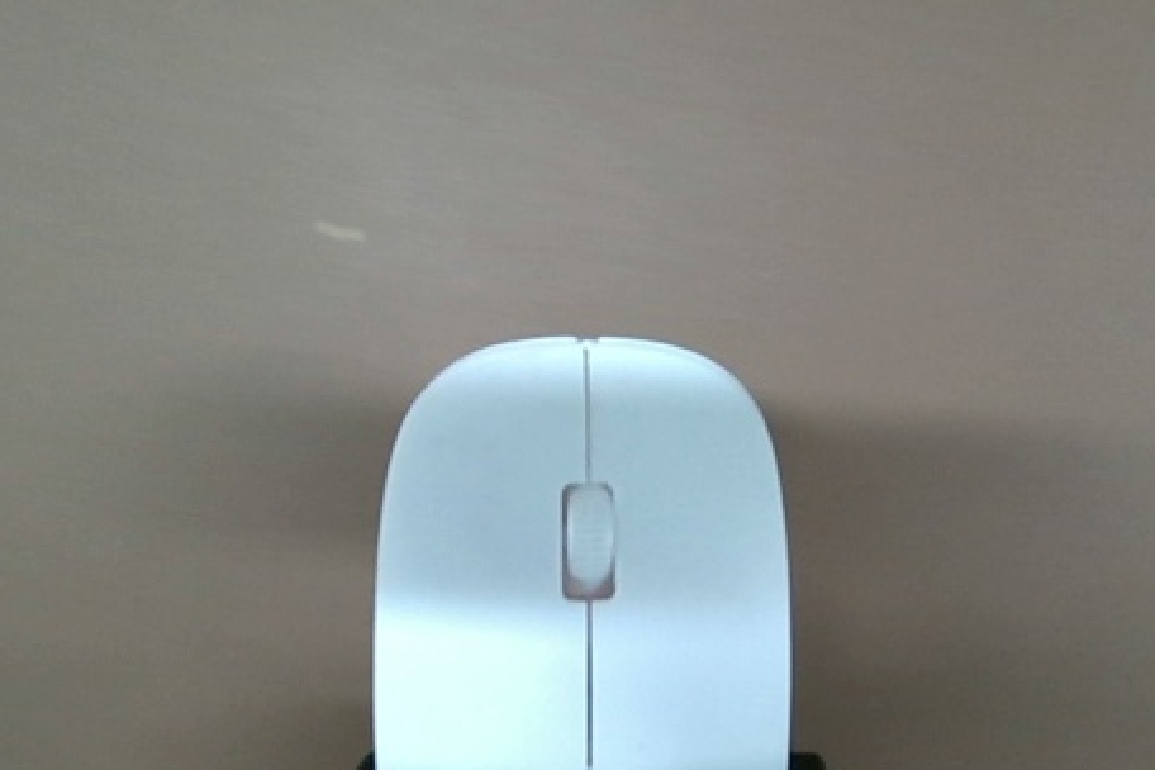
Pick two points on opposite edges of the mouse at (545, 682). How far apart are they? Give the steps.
Actual span ≈ 5.7 cm
Edges: (373, 682), (788, 682)
Span in the image = 788 − 373 = 415 px
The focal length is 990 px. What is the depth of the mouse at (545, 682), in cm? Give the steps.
Distance from the camera = focal length × actual span / span in the image = 990 × 5.7 / 415 = 13.6 cm
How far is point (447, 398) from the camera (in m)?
0.134
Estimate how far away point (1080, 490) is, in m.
0.219
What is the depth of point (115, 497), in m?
0.206
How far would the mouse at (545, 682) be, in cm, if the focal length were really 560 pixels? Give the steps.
Distance from the camera = focal length × actual span / span in the image = 560 × 5.7 / 415 = 7.7 cm
